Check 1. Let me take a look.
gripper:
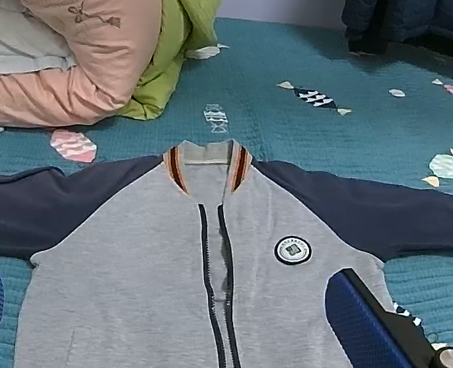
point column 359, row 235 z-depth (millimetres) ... 593
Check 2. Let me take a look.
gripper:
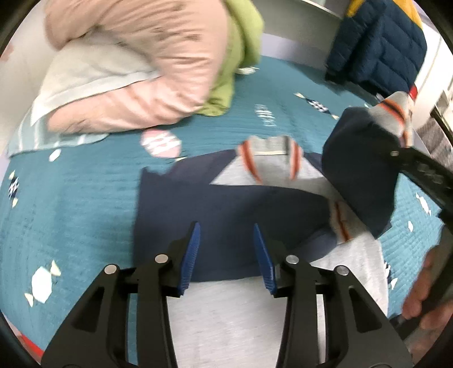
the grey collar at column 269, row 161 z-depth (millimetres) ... 339
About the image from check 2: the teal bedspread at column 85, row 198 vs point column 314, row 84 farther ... point column 314, row 84
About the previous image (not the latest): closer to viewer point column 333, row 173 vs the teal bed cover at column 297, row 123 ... point column 333, row 173
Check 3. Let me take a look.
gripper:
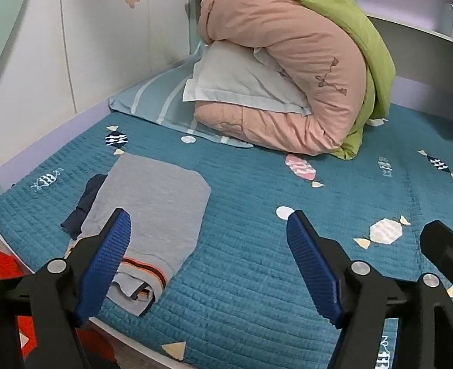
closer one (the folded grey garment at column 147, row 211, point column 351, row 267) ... point column 351, row 267
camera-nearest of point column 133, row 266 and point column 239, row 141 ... point column 133, row 266
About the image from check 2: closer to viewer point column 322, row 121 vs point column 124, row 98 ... point column 124, row 98
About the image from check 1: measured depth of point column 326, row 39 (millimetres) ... 1204
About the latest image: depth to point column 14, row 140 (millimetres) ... 533
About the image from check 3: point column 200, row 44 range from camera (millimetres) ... 1204
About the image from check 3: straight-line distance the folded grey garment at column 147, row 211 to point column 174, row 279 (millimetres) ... 140
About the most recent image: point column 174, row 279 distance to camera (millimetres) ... 432
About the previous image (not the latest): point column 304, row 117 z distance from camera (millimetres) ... 458
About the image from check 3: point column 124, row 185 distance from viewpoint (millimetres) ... 526
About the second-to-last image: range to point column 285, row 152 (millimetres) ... 354
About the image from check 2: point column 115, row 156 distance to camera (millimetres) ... 312
